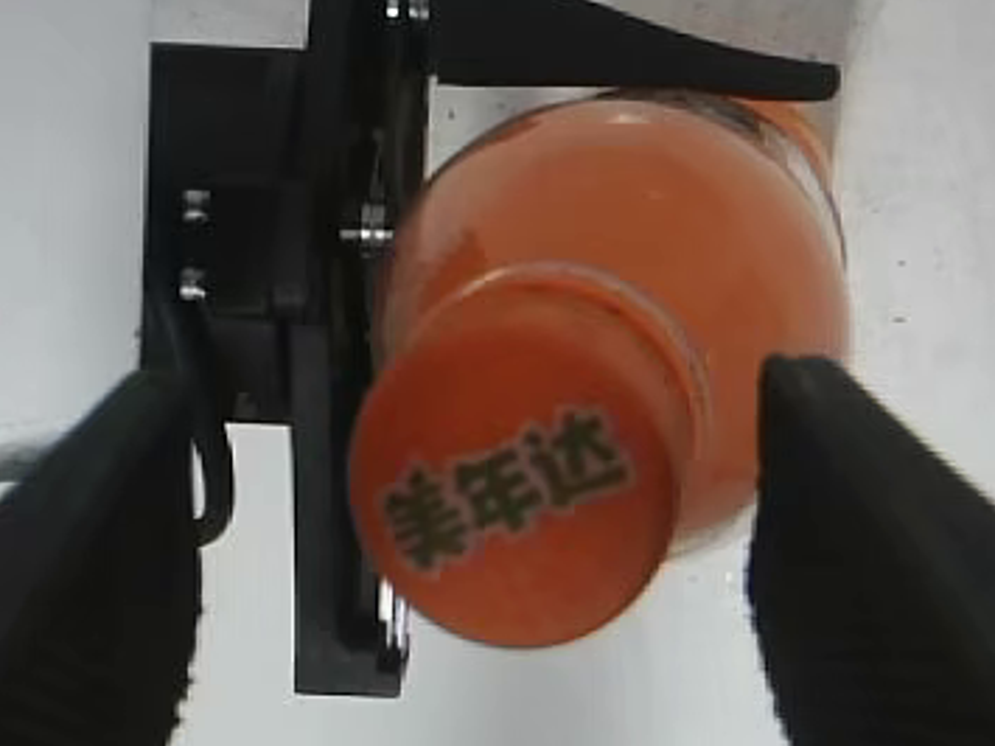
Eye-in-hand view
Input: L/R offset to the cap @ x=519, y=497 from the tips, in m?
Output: right by 0.003 metres
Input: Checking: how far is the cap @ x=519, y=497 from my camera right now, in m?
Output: approximately 0.111 metres
